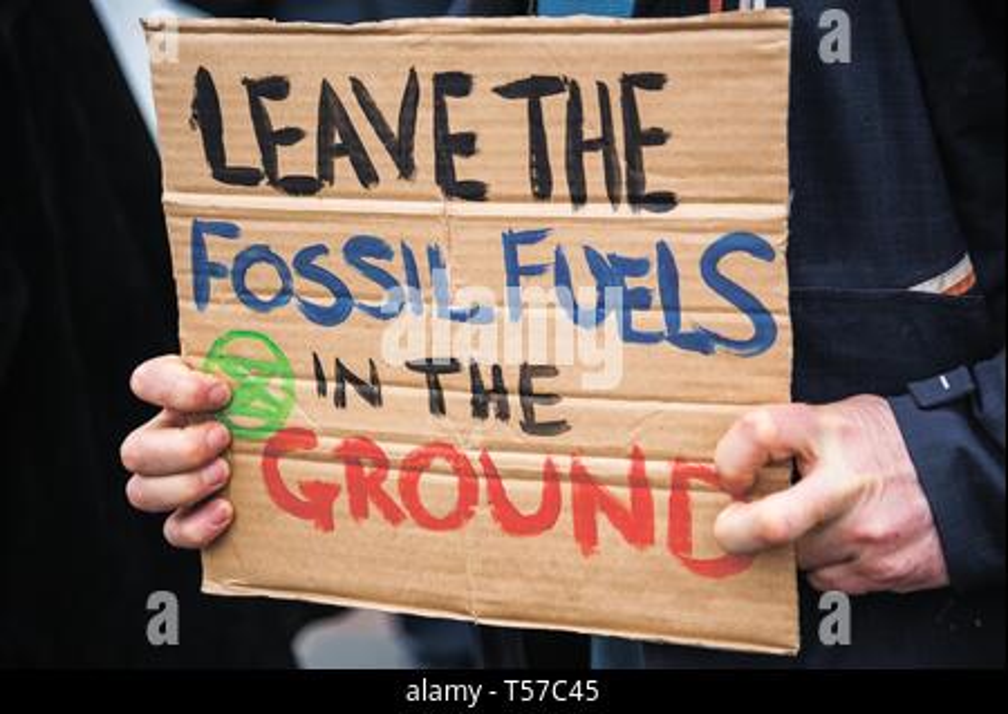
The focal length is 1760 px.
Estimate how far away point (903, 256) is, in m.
0.768
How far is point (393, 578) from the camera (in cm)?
79.4
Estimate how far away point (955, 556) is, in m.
0.750
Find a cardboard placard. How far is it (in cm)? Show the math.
Location: (489, 312)
Endpoints: (269, 25), (749, 647)
Apparent span = √((749 - 269)² + (647 - 25)²) = 786 px
Actual span ≈ 34.0 cm
Distance = focal length × actual span / apparent span = 1760 × 34.0 / 786 = 76.1 cm
